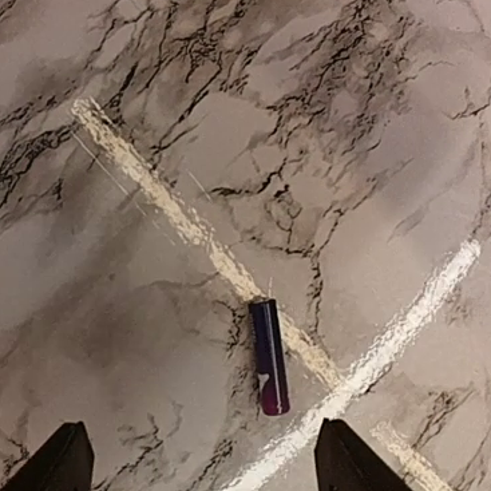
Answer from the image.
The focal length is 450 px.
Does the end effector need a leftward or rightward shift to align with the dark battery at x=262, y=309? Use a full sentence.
The dark battery at x=262, y=309 is positioned to the gripper's right.
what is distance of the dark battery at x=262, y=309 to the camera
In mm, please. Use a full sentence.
The z-distance from the camera to the dark battery at x=262, y=309 is 156 millimetres.
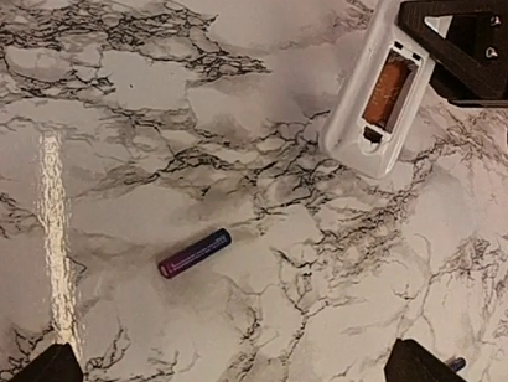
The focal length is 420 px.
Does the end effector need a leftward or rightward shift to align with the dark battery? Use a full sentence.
The dark battery is positioned to the gripper's left.
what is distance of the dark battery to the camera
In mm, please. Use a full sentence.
The z-distance from the camera to the dark battery is 215 millimetres.
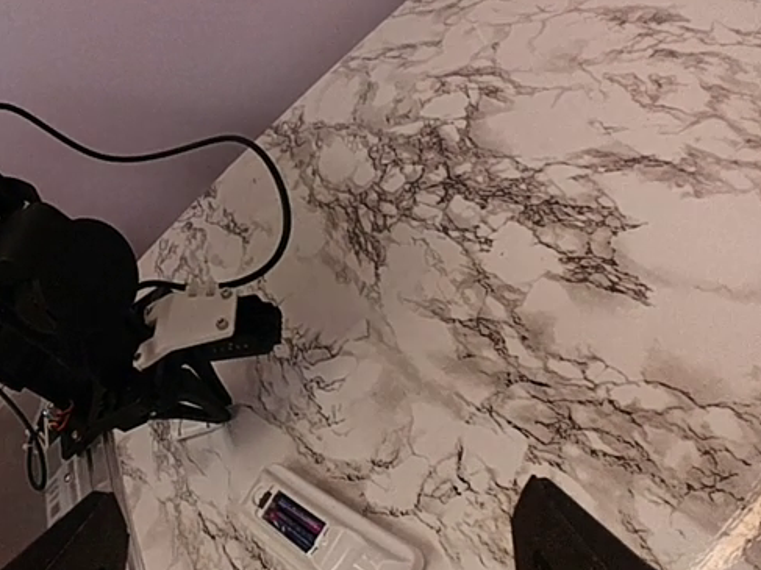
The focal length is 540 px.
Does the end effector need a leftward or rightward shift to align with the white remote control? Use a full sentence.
The white remote control is positioned to the gripper's right.
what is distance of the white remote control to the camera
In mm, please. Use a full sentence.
The z-distance from the camera to the white remote control is 260 millimetres.
